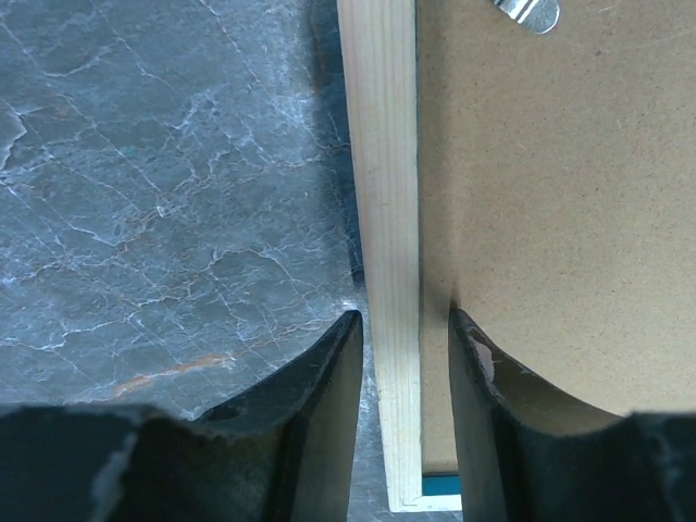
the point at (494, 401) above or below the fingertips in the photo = Below.
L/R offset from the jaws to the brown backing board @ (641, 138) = 6.1 centimeters to the right.
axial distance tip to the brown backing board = 1.9 centimeters.
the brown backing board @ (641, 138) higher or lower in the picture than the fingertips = Higher.
